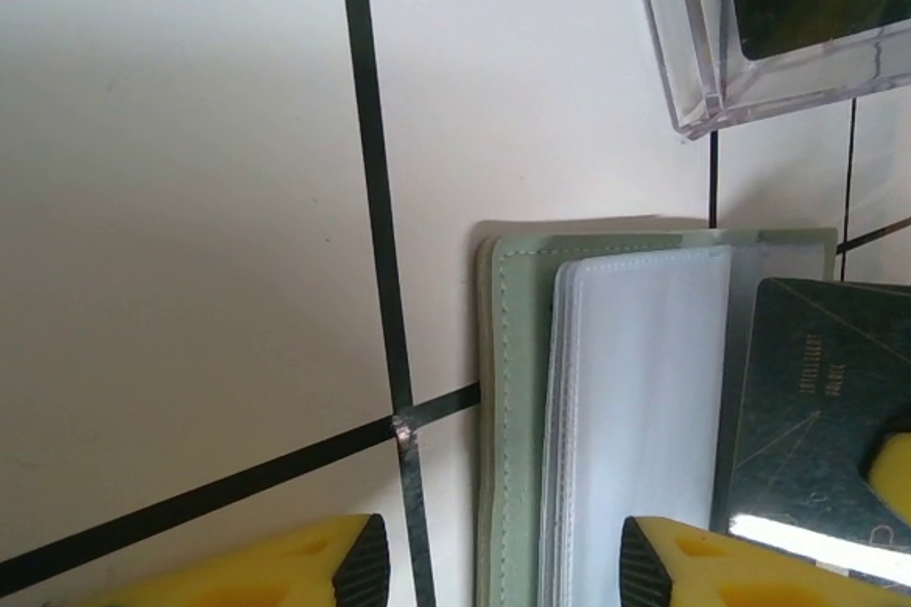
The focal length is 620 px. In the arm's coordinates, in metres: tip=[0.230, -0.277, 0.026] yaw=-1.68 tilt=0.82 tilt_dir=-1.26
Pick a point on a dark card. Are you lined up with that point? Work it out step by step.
Dark card: pixel (826, 394)
Where the gripper would land if lowered vertically: (431, 505)
Offset right in the image ≈ 0.100 m
Offset up in the image ≈ 0.006 m
Image right, in the arm's axes = (cos(yaw), sin(yaw)) = (cos(-1.68), sin(-1.68)) = (-0.109, -0.994)
Image up, in the arm's axes = (-sin(yaw), cos(yaw)) = (0.994, -0.109)
Move = offset right × image right + offset up × image up = 0.100 × (-0.109, -0.994) + 0.006 × (0.994, -0.109) = (-0.005, -0.100) m
Goal = tip + move = (0.230, -0.277) + (-0.005, -0.100) = (0.225, -0.377) m
Length of the move = √((-0.005)² + (-0.100)²) = 0.100 m
Lined up (within 0.02 m)? 0.100 ≥ 0.02, so no
